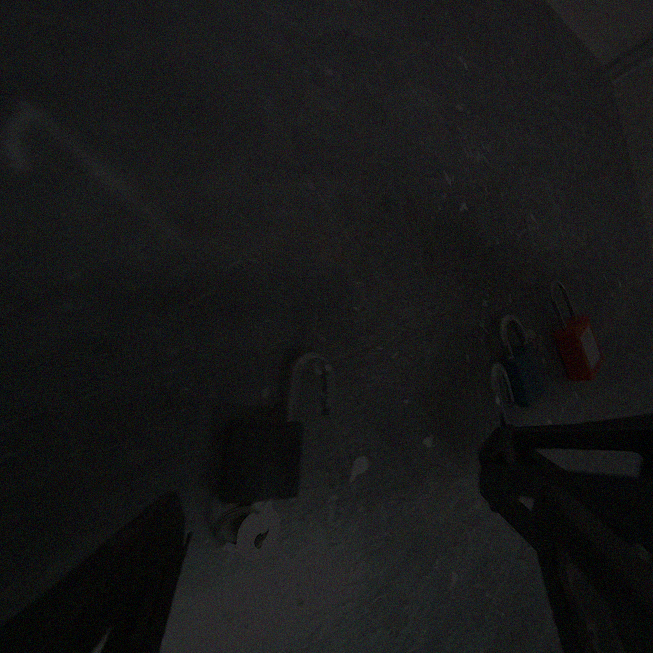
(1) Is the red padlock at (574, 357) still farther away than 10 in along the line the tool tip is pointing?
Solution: no
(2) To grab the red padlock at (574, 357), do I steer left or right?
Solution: right
